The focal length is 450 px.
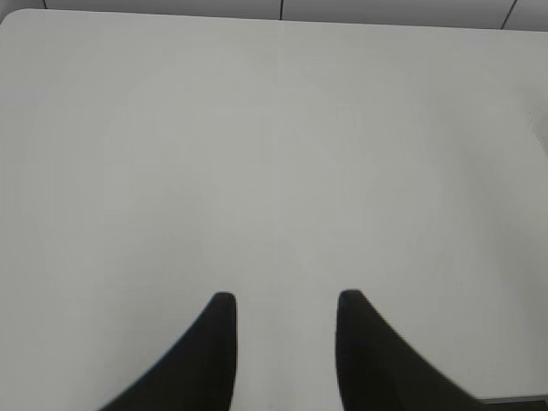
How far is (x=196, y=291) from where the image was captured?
36.5 centimetres

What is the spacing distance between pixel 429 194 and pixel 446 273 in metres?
0.093

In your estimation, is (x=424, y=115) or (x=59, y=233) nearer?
(x=59, y=233)

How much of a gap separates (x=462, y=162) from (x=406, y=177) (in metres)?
0.072

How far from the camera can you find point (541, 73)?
611mm

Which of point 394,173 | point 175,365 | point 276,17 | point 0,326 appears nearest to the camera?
point 175,365

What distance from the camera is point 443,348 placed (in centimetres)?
34.8

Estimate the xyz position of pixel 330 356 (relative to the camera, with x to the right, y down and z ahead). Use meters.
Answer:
(0.042, 0.113, 0.338)

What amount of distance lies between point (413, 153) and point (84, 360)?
373mm

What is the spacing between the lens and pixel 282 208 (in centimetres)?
42.7

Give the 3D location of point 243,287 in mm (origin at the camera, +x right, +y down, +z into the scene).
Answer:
(-25, 68, 370)

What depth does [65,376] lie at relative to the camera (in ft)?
1.042

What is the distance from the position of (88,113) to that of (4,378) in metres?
0.286

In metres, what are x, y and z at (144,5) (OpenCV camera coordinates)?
(-0.196, -0.302, 0.673)

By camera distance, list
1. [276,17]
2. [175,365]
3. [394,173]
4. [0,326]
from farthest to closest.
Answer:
[276,17] → [394,173] → [0,326] → [175,365]

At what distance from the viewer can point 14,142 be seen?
460 mm

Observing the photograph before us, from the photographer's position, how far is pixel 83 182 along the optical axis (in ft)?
1.415

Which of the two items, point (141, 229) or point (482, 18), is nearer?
point (141, 229)

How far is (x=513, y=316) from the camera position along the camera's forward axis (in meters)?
0.369

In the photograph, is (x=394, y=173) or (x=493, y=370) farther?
(x=394, y=173)

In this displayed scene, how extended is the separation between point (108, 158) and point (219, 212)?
0.132 meters

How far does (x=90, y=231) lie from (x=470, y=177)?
378mm

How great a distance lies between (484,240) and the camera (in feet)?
1.369
